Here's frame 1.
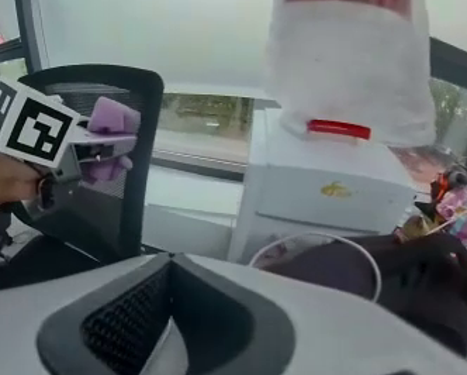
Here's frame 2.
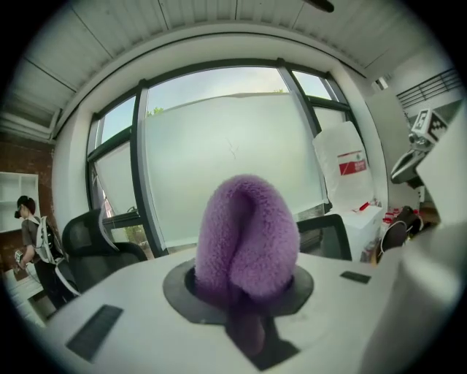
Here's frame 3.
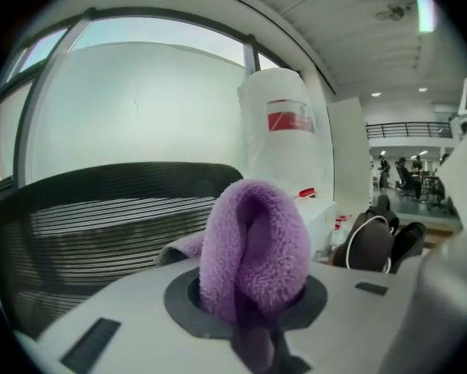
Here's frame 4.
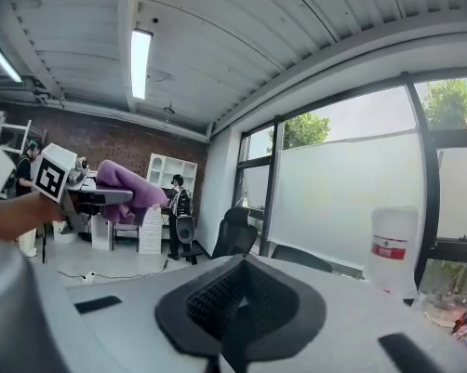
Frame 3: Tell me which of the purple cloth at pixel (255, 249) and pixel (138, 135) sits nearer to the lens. the purple cloth at pixel (255, 249)
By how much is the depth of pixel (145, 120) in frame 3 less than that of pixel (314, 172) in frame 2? 42.3 cm
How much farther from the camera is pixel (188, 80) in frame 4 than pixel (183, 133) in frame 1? 59.0 cm
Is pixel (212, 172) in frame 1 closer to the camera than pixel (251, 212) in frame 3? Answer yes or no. no
